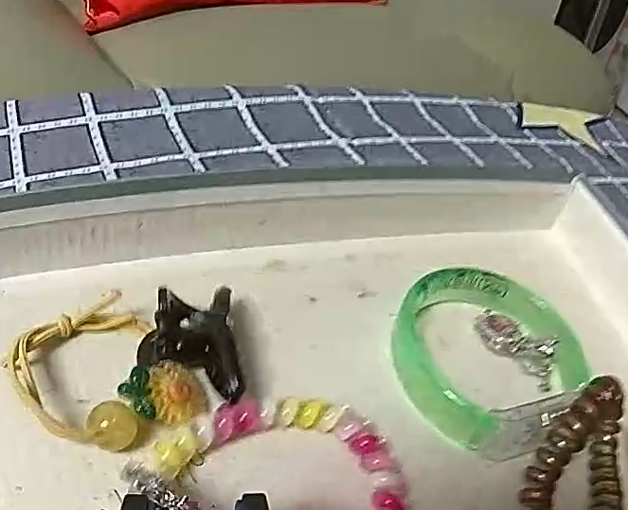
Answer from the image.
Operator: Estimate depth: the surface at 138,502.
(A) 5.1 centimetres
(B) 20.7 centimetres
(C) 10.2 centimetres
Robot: (C)
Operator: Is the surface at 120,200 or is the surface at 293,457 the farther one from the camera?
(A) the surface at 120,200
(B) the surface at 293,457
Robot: (A)
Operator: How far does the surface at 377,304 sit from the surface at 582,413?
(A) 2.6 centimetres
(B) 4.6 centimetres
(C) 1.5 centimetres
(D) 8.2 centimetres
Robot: (D)
